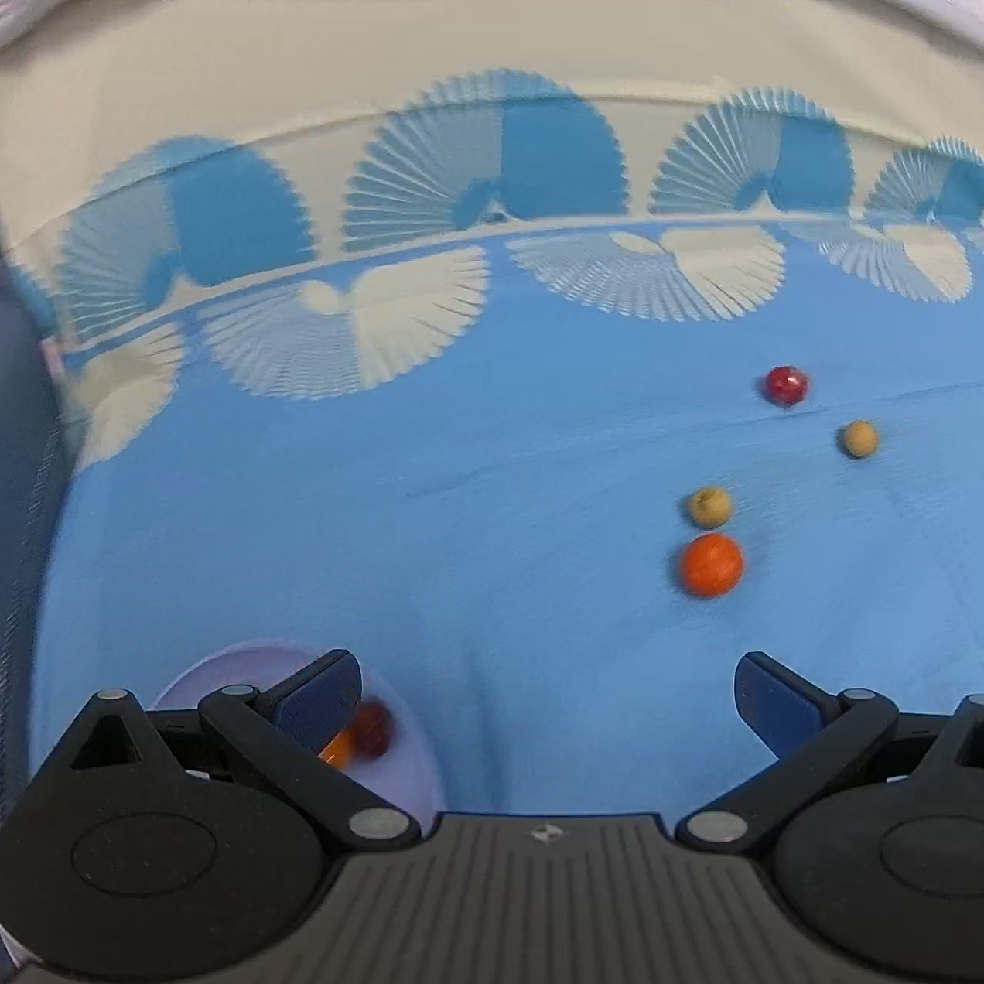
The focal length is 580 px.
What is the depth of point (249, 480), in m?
0.391
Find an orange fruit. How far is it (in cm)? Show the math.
Position in the image: (712, 563)
Edges: (679, 565), (742, 565)
Apparent span = 742 − 679 = 63 px
True span ≈ 3.7 cm
Depth = focal length × true span ÷ apparent span = 580 × 3.7 ÷ 63 = 34.1 cm
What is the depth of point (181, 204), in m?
0.377
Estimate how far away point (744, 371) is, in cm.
43.4
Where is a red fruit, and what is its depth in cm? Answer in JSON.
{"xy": [373, 721], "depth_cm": 28.1}
